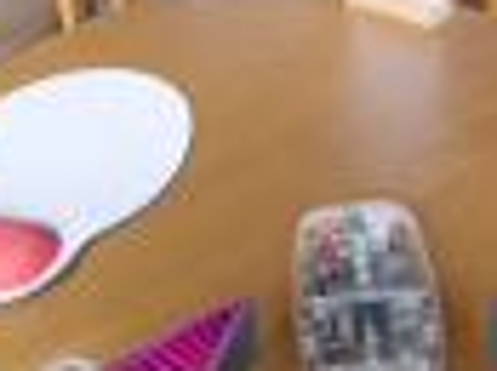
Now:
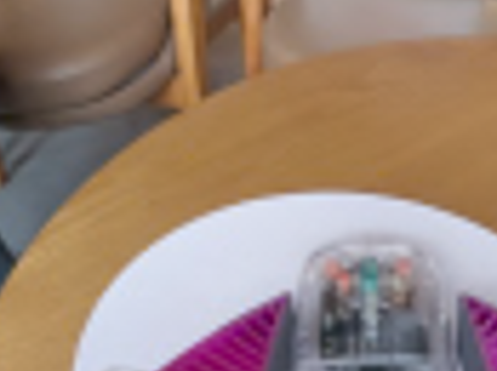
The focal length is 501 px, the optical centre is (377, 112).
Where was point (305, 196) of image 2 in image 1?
[69, 74]
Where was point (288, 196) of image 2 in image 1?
[61, 76]
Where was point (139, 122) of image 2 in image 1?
hidden
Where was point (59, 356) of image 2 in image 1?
out of view
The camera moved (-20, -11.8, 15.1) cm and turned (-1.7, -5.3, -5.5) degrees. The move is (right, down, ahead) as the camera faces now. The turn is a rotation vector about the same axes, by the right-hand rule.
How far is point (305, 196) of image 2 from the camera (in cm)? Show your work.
Match in image 1: (69, 74)
Lens distortion: too large to triangulate
Estimated depth: about 26.7 cm
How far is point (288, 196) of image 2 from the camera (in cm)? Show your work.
Match in image 1: (61, 76)
Lens distortion: too large to triangulate
Estimated depth: about 26.6 cm
